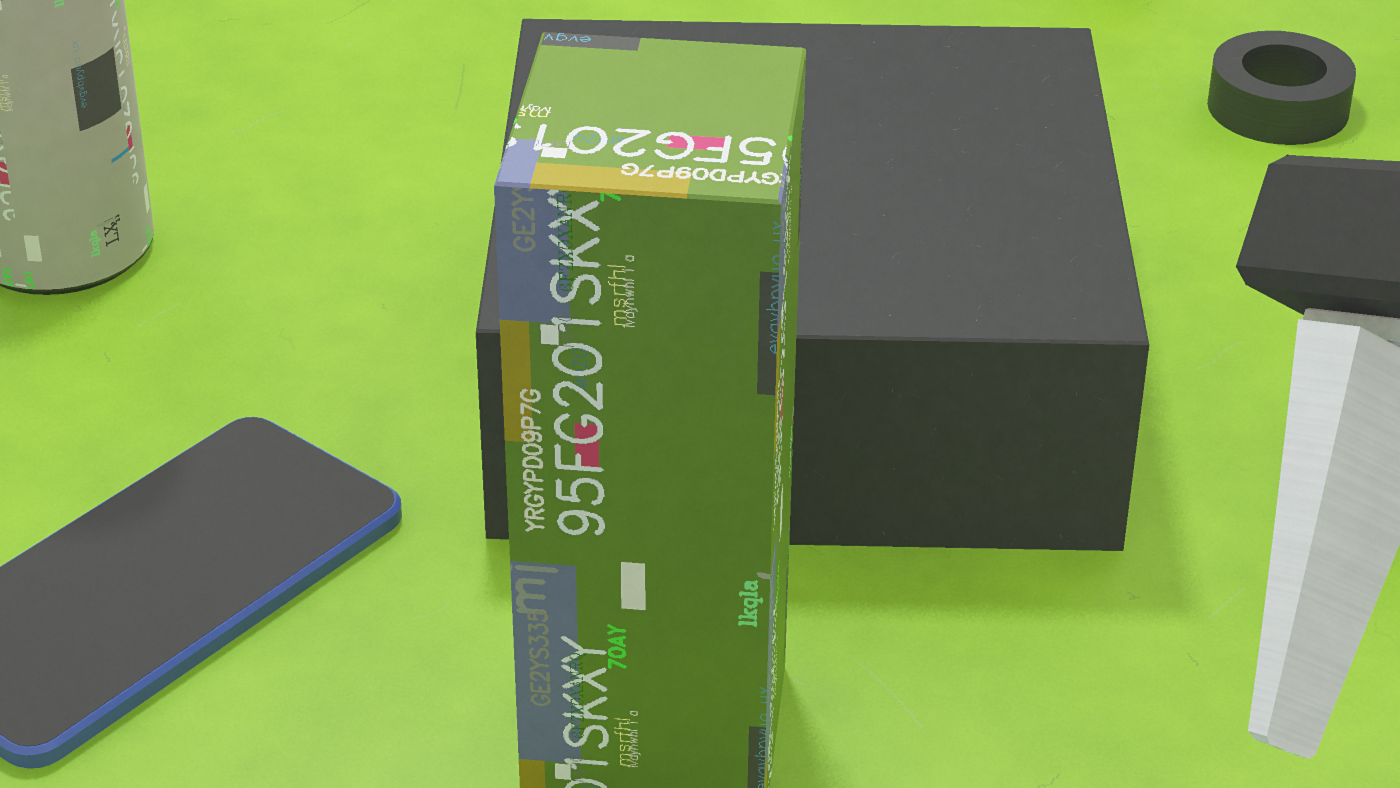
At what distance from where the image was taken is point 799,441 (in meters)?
0.837

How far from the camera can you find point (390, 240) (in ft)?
3.272

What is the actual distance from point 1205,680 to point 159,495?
32.3 cm

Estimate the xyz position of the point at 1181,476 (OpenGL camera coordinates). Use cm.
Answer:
(15.3, -2.6, -89.1)

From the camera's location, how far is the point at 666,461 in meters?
0.685

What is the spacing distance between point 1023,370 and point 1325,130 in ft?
0.948

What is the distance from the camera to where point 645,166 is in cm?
64.8

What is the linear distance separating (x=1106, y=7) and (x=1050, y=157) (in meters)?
0.263

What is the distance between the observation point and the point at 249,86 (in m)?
1.083

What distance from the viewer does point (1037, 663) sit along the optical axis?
0.819m

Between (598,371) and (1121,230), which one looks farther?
(1121,230)

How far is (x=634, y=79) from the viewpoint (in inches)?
26.78

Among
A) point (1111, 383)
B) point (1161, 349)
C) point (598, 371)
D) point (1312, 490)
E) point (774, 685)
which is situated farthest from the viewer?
point (1161, 349)

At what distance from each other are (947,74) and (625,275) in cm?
31.1

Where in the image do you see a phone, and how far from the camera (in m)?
(171,578), 0.834 m

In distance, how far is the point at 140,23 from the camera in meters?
1.123

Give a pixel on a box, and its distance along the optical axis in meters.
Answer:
(650,406), 0.675 meters

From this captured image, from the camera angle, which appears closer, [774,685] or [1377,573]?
[1377,573]

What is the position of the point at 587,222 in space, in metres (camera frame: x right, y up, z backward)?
(-0.026, 0.040, -0.646)
